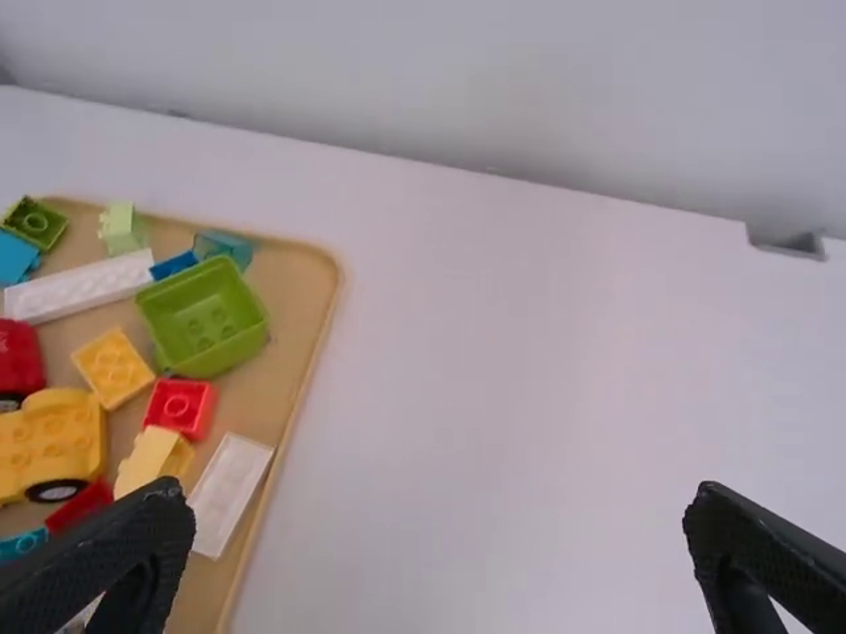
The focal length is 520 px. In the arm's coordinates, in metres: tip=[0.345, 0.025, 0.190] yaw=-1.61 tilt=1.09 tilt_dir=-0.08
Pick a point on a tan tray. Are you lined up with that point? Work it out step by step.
Tan tray: at (300, 283)
Where the gripper would land if lowered straight down: (409, 629)
Gap right in the picture ≈ -0.087 m
Gap up in the picture ≈ 0.224 m
Picture right, in the arm's axes = (cos(yaw), sin(yaw)) = (cos(-1.61), sin(-1.61)) = (-0.039, -0.999)
Picture up, in the arm's axes = (-sin(yaw), cos(yaw)) = (0.999, -0.039)
Move = gap right × picture right + gap up × picture up = -0.087 × (-0.039, -0.999) + 0.224 × (0.999, -0.039) = (0.227, 0.078) m
Target = tip + move = (0.345, 0.025) + (0.227, 0.078) = (0.572, 0.103) m
Distance to move = √(0.227² + 0.078²) = 0.240 m
Lined up (within 0.02 m)? 0.240 ≥ 0.02, so no
